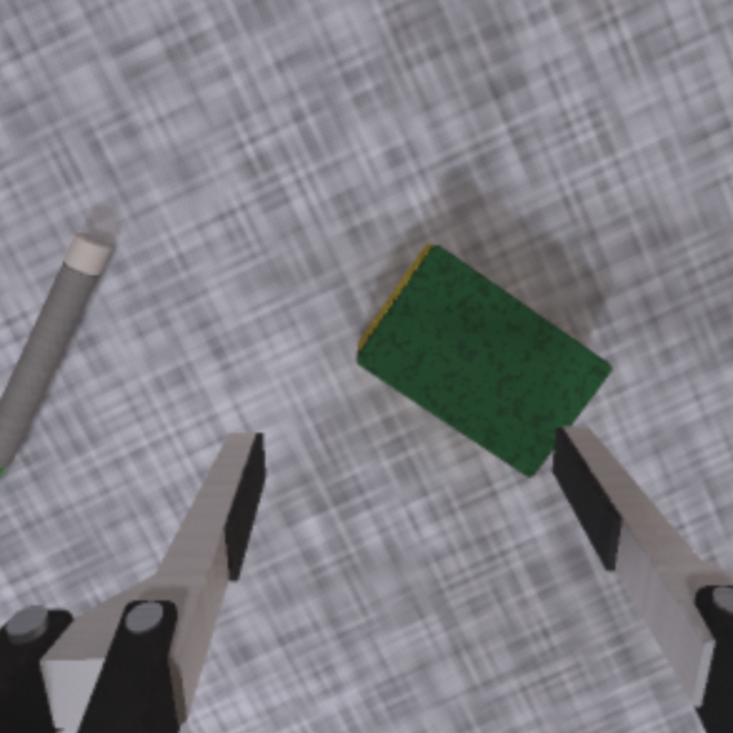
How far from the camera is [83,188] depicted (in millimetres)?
245

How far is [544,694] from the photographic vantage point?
0.307 meters

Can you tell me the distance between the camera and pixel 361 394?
0.879 feet

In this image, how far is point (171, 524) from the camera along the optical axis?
0.936ft

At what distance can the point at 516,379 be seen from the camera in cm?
23.1

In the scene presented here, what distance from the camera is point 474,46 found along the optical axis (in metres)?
0.227

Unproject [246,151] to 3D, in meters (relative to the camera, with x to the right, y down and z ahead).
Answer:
(-0.053, -0.098, 0.240)

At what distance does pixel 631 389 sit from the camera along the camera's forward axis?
26.6 cm

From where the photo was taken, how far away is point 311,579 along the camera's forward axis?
0.958ft
